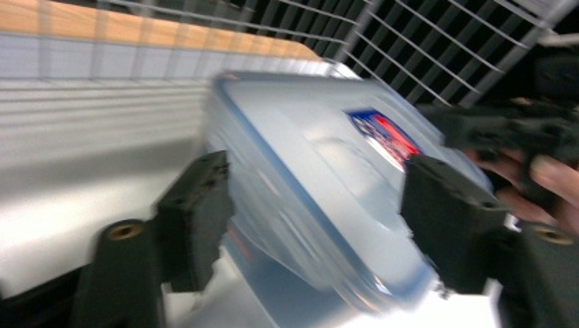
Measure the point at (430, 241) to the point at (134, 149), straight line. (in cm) I get 16.7 cm.
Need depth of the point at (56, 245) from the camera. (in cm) The camera is 12.4 cm from the point at (56, 245).
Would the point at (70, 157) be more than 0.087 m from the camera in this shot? Yes
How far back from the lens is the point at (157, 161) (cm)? Maybe 18.0 cm.
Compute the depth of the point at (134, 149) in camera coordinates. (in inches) 7.0 in or so.
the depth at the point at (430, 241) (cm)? Looks like 8.8 cm.
